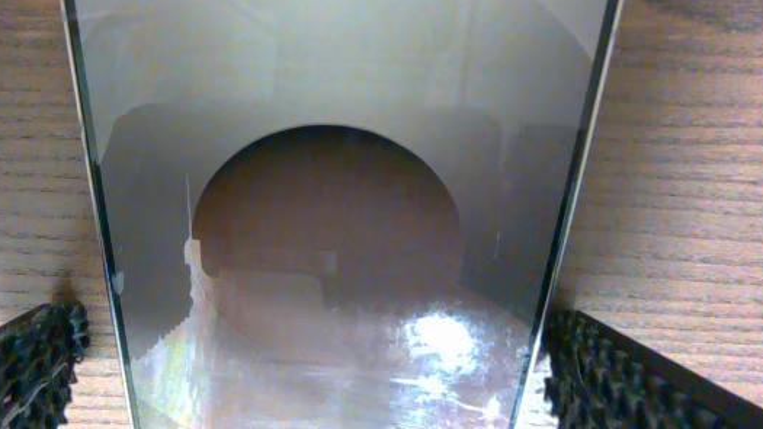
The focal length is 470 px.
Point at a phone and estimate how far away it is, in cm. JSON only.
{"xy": [340, 63], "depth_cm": 7.5}
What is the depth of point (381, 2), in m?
0.07
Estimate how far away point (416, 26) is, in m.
0.07
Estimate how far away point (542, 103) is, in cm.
7.7
